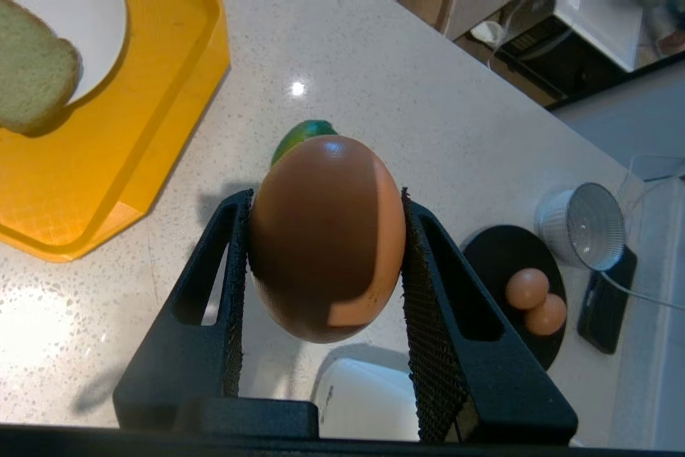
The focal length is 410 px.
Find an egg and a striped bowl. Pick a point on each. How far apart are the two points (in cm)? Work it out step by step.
Egg: pixel (326, 238), depth: about 9.4 cm
Striped bowl: pixel (584, 226), depth: about 54.9 cm
Offset in the image plane: about 39.5 cm
Depth offset = 54.9 - 9.4 = 45.5 cm
Distance = sqrt(offset in the image plane^2 + depth offset^2) = sqrt(39.5^2 + 45.5^2) = 60.3 cm
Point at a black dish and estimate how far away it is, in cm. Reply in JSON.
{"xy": [511, 254], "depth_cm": 52.3}
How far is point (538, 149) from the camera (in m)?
0.576
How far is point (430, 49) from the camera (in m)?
0.517
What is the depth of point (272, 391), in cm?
40.0
